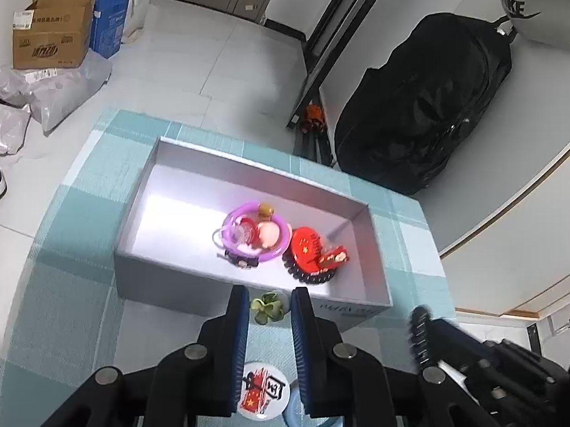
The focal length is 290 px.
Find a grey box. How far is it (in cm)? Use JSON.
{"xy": [183, 281], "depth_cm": 15.2}
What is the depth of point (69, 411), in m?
0.048
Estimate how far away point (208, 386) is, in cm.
6.8
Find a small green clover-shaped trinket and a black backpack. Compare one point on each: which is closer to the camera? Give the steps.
Small green clover-shaped trinket: at (267, 312), depth ≈ 12.5 cm
Black backpack: at (420, 102), depth ≈ 42.2 cm
Comparison: 12.5 < 42.2
Answer: small green clover-shaped trinket
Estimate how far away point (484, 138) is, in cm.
42.3
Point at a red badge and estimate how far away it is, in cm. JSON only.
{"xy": [306, 244], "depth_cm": 25.0}
